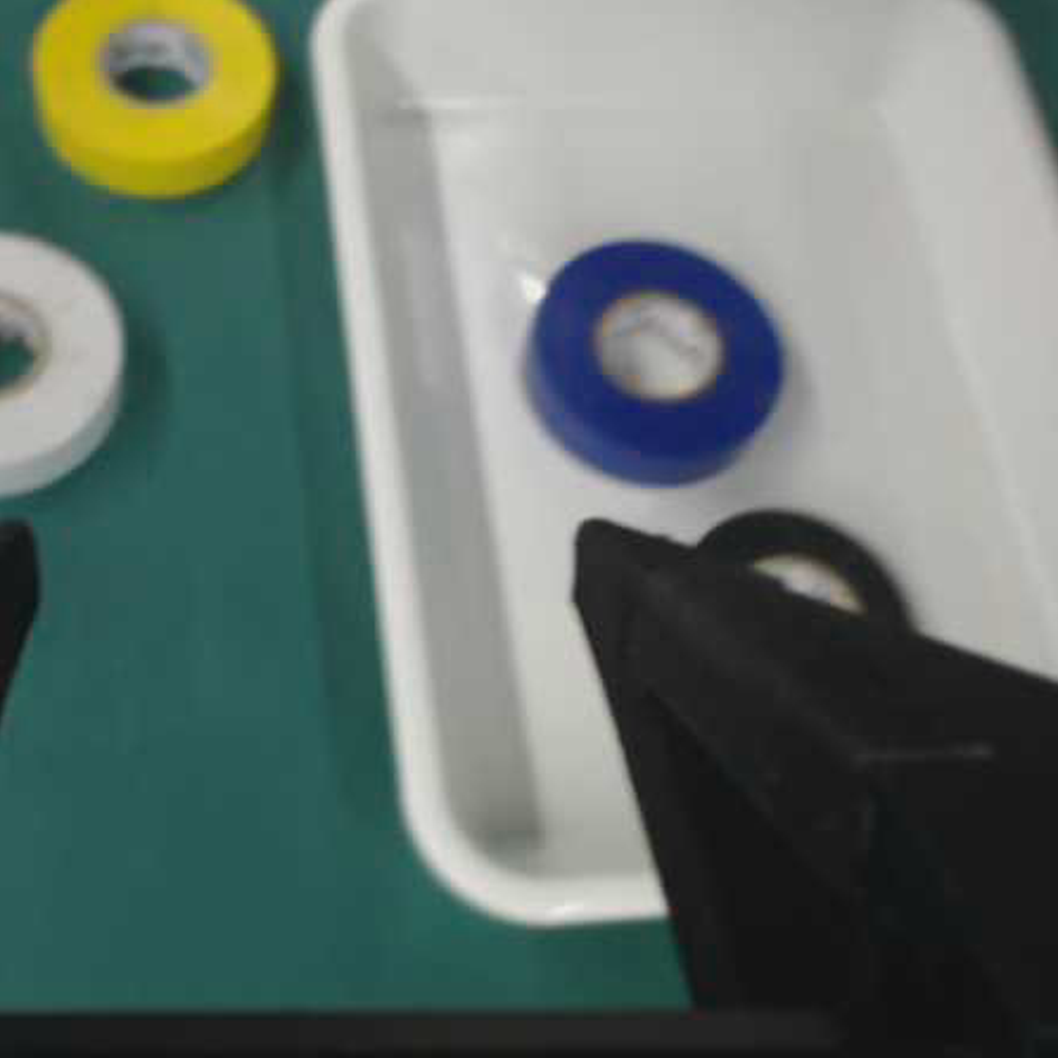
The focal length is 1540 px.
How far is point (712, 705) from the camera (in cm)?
11.9
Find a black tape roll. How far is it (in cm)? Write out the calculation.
Pixel: (819, 561)
Endpoints: (727, 520), (902, 598)
Apparent size = sqrt((902 - 727)^2 + (598 - 520)^2) = 192 px
True size: about 5.1 cm
Depth = focal length * true size / apparent size = 1540 * 5.1 / 192 = 40.9 cm
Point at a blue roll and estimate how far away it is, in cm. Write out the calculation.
Pixel: (660, 435)
Endpoints: (539, 307), (762, 419)
Apparent size = sqrt((762 - 539)^2 + (419 - 307)^2) = 250 px
True size: about 7.0 cm
Depth = focal length * true size / apparent size = 1540 * 7.0 / 250 = 43.1 cm
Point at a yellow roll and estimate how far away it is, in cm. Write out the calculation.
Pixel: (129, 24)
Endpoints: (34, 84), (273, 84)
Apparent size = 273 - 34 = 239 px
True size: about 7.2 cm
Depth = focal length * true size / apparent size = 1540 * 7.2 / 239 = 46.4 cm
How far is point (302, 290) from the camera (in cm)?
46.2
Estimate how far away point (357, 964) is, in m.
0.38
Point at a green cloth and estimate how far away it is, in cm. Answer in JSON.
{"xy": [186, 843], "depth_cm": 38.4}
